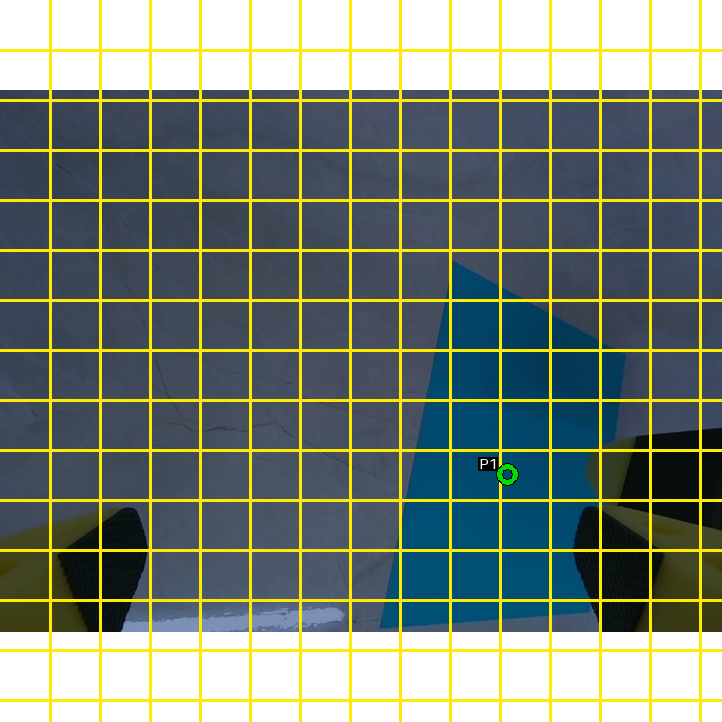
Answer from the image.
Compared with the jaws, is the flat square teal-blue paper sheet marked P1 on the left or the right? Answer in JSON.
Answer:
{"value": "right"}
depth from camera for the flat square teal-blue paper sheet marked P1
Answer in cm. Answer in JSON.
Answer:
{"value_cm": 26.4}
